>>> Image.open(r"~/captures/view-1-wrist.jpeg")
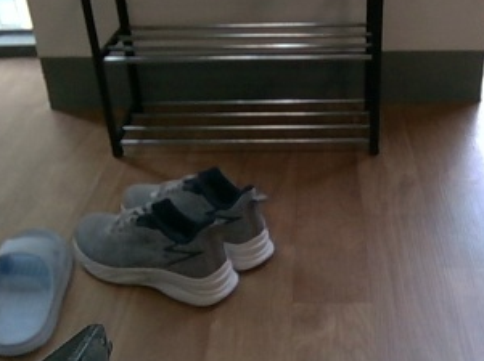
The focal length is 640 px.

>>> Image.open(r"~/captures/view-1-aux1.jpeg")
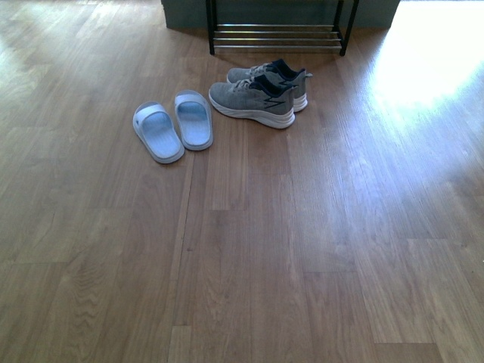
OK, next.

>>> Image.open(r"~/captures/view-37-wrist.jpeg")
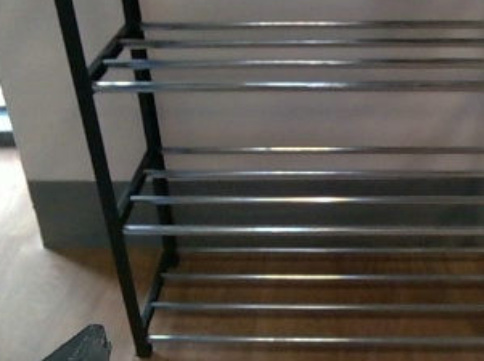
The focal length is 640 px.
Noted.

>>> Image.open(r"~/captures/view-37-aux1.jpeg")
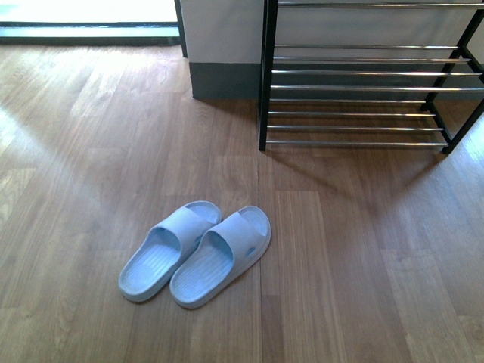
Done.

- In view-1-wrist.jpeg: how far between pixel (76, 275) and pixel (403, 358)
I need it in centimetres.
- about 48.4 cm
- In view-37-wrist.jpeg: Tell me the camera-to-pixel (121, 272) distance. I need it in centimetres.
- about 72.4 cm
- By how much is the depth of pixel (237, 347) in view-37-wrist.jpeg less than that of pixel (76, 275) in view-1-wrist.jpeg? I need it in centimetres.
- 18.0 cm
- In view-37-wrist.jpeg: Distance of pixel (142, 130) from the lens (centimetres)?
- about 86.9 cm
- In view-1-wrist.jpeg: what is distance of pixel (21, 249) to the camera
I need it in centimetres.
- about 94.9 cm
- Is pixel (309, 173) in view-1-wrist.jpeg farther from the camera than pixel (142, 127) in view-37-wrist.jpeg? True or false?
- true
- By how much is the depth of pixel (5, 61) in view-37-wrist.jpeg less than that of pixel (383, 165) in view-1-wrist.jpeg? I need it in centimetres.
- 34.3 cm
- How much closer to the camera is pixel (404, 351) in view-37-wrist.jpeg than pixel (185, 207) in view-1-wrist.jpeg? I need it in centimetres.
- 13.3 cm
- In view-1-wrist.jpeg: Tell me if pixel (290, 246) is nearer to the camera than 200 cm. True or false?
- true
